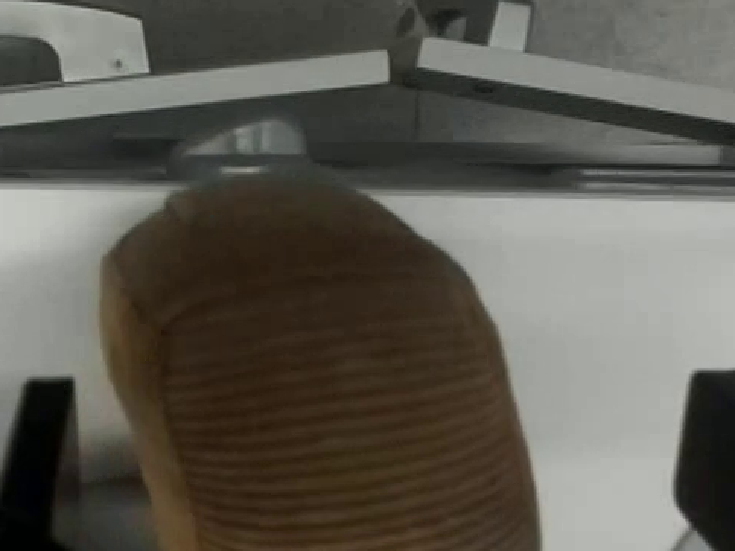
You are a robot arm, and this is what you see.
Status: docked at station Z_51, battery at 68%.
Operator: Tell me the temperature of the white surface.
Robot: I can't tell the white surface's temperature from a photo.
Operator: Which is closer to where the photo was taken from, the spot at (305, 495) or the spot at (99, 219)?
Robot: Comparing how far the spot at (305, 495) and the spot at (99, 219) are from the camera, the nearer is the spot at (305, 495).
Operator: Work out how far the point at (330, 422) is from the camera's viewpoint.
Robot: The distance between the lens and the point at (330, 422) is 14.2 cm.
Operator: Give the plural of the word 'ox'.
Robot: oxen
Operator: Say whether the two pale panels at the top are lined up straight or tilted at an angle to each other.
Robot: tilted at an angle
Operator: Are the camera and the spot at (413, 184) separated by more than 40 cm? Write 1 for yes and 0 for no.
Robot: 0
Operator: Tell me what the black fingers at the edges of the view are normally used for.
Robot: gripping objects
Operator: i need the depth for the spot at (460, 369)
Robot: The distance between the lens and the spot at (460, 369) is 15.2 cm.
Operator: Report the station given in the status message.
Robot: Z_51
